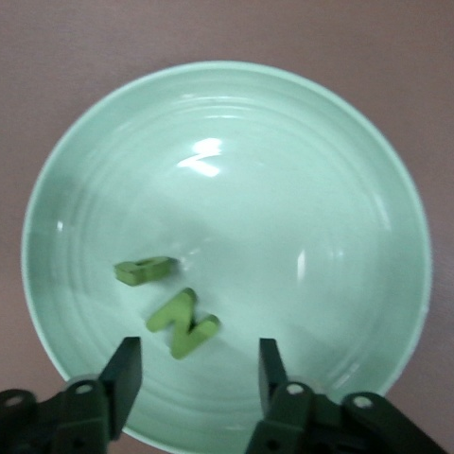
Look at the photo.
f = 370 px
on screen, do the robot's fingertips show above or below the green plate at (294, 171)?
below
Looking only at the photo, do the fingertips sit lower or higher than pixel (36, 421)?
higher
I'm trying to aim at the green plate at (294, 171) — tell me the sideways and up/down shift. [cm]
right by 4.7cm, then up by 9.0cm
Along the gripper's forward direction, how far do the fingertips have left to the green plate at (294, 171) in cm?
2.9cm
